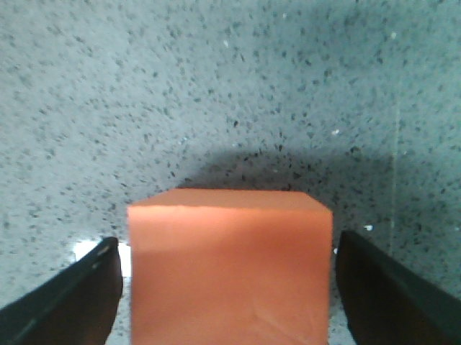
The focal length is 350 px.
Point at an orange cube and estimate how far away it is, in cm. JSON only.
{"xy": [231, 264], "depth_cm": 10.1}
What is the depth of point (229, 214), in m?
0.10
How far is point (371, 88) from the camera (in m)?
0.16
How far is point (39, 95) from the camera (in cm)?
16.6
